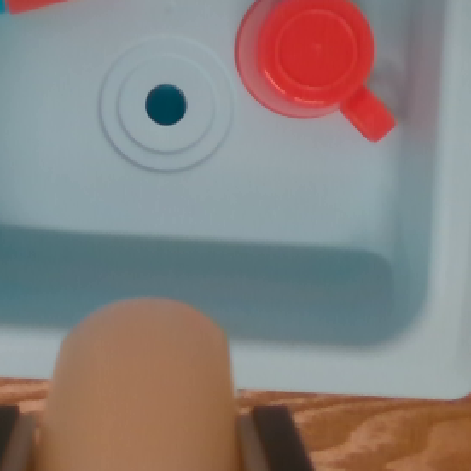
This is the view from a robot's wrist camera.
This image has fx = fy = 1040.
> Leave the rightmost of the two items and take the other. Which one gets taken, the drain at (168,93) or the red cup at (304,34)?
the drain
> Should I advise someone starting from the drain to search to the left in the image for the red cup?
no
